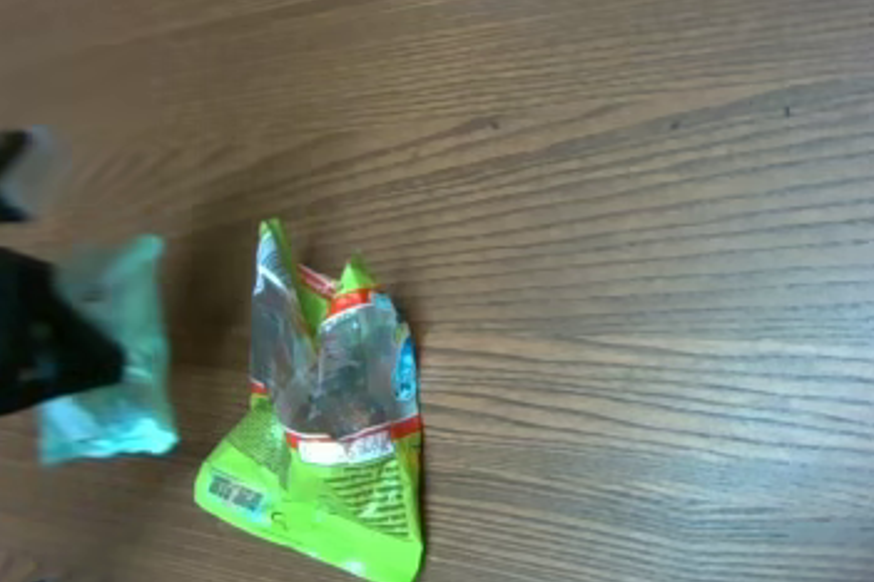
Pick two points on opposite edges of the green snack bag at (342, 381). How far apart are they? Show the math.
Actual span ~ 15.3 cm
Edge pixels: (301, 550), (369, 277)
Span in the image = sqrt((369 - 301)**2 + (550 - 277)**2) = 281 px
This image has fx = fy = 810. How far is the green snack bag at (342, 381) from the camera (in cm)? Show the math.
Depth = focal length * actual span / span in the image = 810 * 15.3 / 281 = 44.1 cm
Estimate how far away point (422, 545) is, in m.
0.414
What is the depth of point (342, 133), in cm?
48.9
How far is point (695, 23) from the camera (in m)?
0.401
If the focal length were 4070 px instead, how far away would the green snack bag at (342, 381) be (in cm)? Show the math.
Depth = focal length * actual span / span in the image = 4070 * 15.3 / 281 = 221.6 cm
